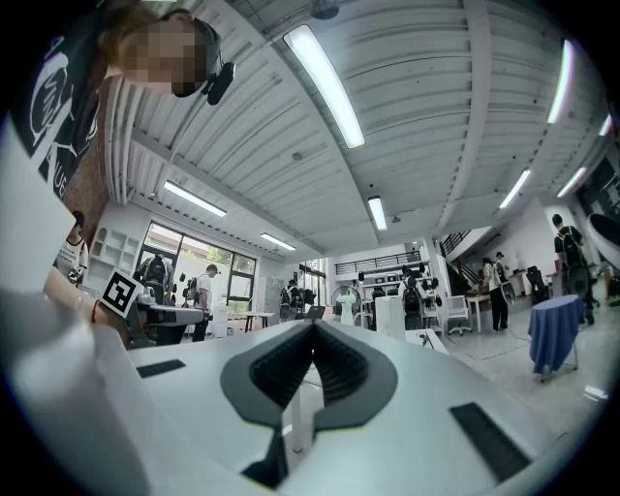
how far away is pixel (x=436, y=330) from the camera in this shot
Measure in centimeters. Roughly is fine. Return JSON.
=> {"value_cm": 245}
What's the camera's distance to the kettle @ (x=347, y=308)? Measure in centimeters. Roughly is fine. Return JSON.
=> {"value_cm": 102}
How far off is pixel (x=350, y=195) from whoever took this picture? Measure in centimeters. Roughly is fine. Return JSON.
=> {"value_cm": 257}
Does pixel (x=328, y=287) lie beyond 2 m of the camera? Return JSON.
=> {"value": true}
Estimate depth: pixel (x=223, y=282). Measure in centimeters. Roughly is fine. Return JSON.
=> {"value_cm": 410}
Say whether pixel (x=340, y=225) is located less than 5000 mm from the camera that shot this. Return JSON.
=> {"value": true}
